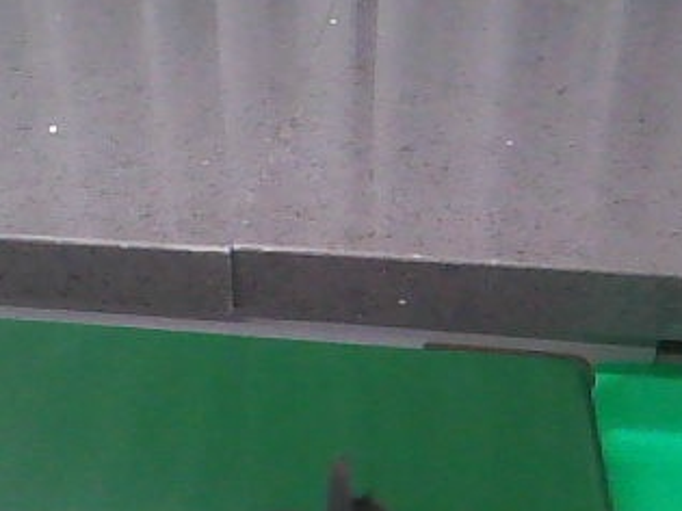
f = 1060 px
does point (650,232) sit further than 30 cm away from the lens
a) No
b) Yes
b)
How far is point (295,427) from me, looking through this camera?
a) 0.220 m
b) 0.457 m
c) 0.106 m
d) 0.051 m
b)
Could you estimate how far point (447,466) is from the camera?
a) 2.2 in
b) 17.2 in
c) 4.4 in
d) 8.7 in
b)
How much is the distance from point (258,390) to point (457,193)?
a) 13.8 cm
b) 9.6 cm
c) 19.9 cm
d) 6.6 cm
c)
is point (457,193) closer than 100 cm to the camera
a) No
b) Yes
b)
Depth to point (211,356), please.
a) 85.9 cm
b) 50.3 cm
b)
